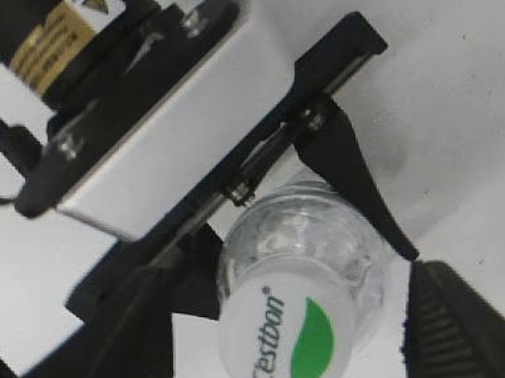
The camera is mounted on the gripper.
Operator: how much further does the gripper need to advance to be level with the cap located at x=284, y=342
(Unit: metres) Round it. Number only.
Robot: 0.03
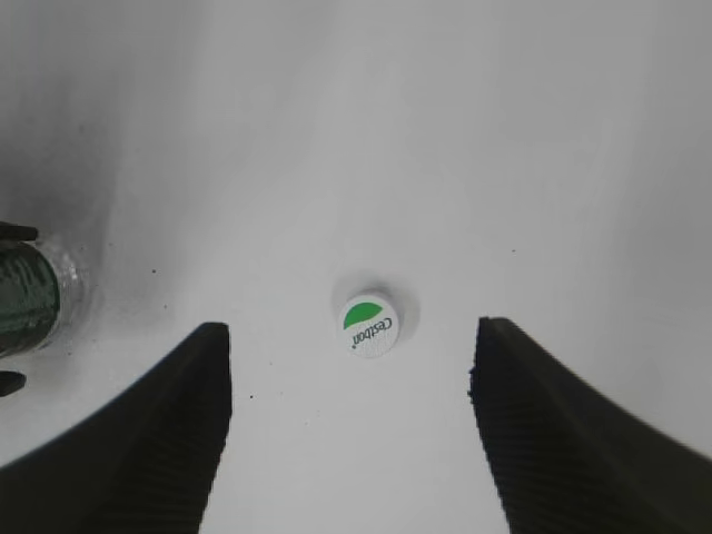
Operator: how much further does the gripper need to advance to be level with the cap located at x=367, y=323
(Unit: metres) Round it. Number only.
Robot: 0.14
